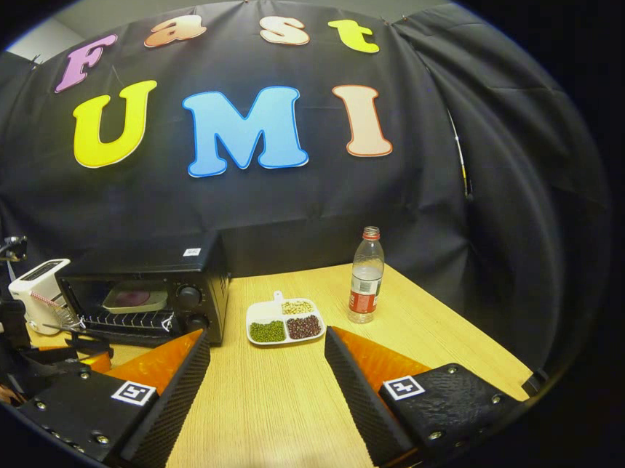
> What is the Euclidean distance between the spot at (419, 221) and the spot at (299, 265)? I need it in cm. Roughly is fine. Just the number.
46
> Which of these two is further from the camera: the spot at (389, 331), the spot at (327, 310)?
spot at (327, 310)
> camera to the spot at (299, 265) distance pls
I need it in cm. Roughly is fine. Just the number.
71
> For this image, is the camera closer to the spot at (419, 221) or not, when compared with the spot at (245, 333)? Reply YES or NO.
NO
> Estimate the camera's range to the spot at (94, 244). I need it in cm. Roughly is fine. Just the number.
50
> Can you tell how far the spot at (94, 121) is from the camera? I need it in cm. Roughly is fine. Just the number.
41
